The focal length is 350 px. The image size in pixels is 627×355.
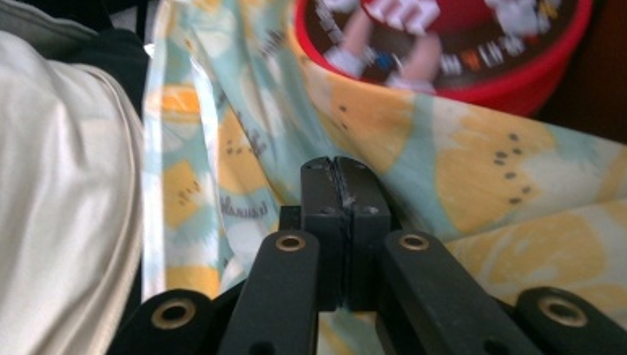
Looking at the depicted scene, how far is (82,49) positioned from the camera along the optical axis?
30.9cm

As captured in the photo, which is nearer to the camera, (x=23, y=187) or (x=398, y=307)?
(x=398, y=307)

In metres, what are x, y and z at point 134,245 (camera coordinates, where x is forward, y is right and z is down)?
(0.177, -0.090, 0.034)

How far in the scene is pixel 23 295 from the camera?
146 millimetres

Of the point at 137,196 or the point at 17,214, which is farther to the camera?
the point at 137,196

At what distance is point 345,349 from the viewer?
0.283 feet

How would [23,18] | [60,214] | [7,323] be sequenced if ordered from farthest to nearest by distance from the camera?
1. [23,18]
2. [60,214]
3. [7,323]

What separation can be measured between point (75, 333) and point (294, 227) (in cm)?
12.7

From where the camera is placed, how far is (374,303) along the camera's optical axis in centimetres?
8.1

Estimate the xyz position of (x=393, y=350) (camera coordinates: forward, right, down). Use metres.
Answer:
(0.072, 0.016, 0.035)

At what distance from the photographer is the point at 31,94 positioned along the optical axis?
0.176 m

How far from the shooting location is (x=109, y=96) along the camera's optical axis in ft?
0.738

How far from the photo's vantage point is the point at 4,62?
0.178 meters

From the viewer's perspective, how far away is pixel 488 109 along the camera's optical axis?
0.070m

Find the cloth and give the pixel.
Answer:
(488, 193)

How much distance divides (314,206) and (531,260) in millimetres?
47

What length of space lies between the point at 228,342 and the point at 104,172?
0.165 m

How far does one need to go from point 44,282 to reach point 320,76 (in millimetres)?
154

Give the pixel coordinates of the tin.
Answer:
(454, 31)
